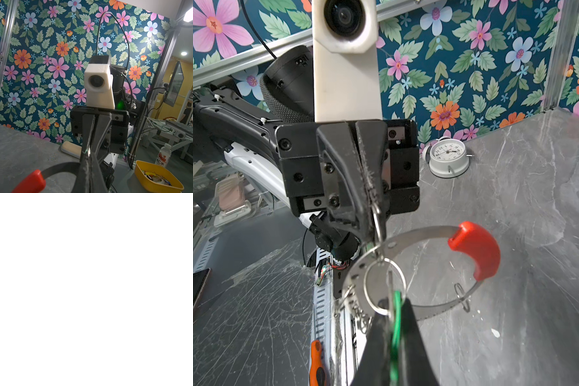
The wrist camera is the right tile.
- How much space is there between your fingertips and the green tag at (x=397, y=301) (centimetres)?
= 1.2
